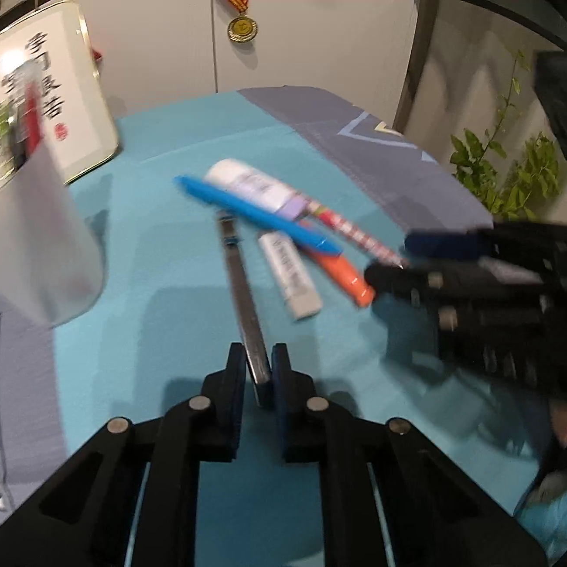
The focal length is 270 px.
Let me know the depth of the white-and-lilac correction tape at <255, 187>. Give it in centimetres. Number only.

17.6

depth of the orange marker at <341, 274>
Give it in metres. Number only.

0.144

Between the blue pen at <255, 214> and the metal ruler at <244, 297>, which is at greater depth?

blue pen

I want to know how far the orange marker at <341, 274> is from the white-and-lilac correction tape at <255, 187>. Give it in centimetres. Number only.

8.4

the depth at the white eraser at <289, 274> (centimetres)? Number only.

14.4

